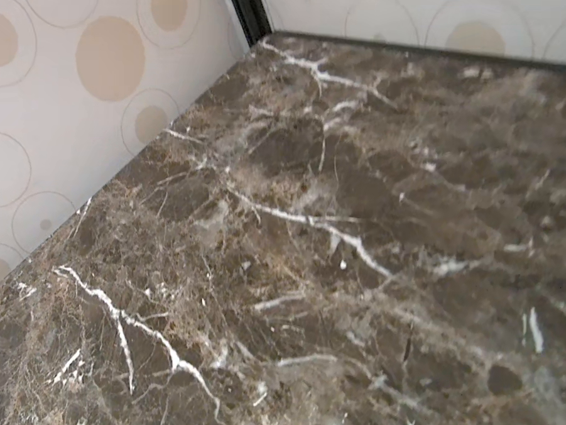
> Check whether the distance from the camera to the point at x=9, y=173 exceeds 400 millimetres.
yes
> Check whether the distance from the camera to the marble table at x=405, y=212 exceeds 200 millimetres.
yes
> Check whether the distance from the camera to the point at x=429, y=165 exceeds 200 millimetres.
yes
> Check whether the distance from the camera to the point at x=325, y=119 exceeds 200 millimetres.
yes
